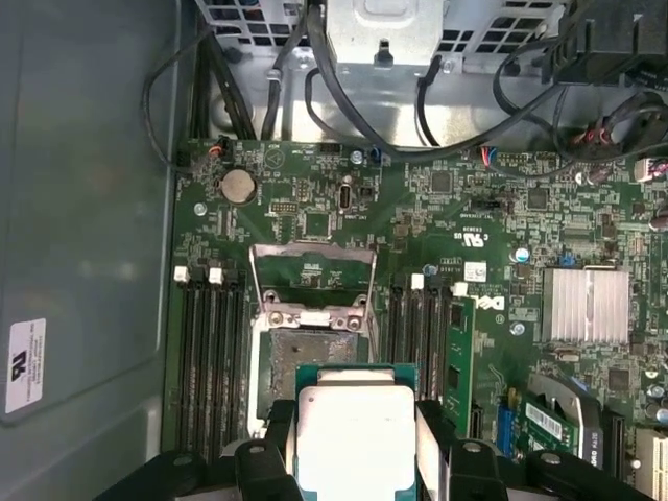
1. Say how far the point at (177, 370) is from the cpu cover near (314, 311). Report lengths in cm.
Just about 9.0 centimetres.
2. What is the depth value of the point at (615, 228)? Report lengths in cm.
That's 24.4 centimetres.
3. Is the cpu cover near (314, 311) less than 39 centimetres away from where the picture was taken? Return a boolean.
True
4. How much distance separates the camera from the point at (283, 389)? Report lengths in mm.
It's about 245 millimetres away.
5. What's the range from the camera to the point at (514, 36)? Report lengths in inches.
Close to 9.3 inches.
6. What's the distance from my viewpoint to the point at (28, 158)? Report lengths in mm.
It's 136 millimetres away.
